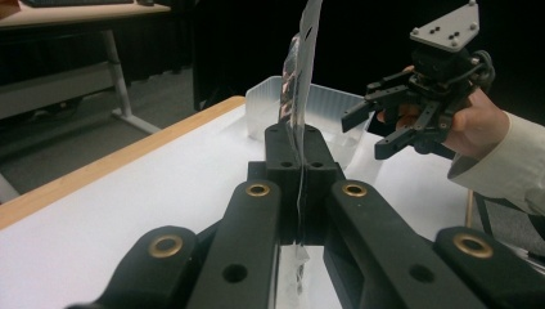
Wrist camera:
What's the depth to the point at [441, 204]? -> 45.8cm
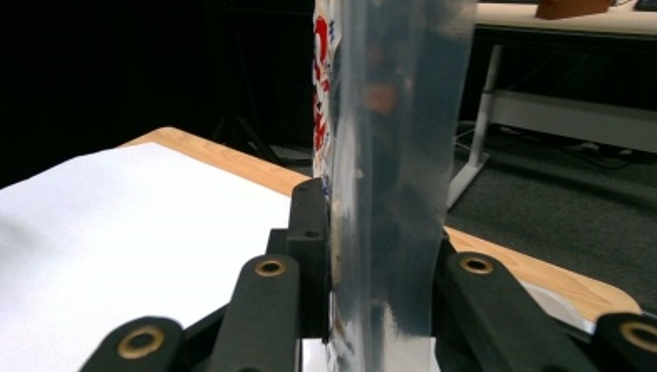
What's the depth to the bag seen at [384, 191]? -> 6.2cm
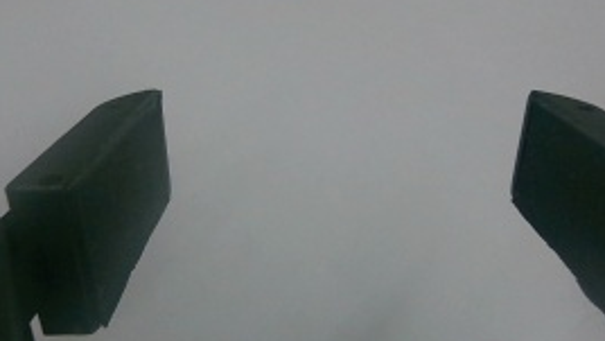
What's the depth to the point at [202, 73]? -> 23.8cm
